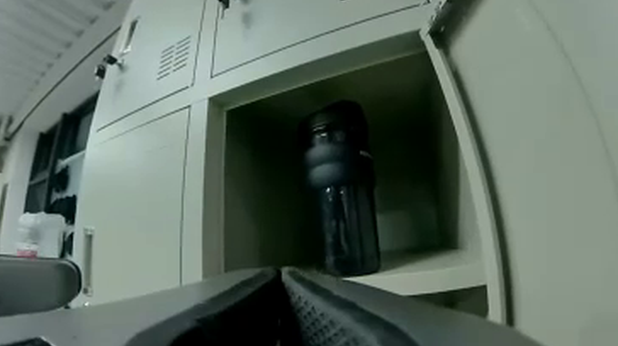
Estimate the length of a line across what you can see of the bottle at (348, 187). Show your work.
True span ≈ 6.6 cm
Endpoints: (317, 193), (373, 184)
Apparent span = √((373 − 317)² + (193 − 184)²) = 57 px
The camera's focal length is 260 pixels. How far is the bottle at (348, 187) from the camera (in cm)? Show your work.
Distance from the camera = focal length × true span ÷ apparent span = 260 × 6.6 ÷ 57 = 30.1 cm
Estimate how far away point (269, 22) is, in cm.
31.3
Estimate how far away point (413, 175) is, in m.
0.548
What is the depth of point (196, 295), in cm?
7.8
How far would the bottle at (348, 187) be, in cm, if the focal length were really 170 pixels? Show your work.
Distance from the camera = focal length × true span ÷ apparent span = 170 × 6.6 ÷ 57 = 19.7 cm
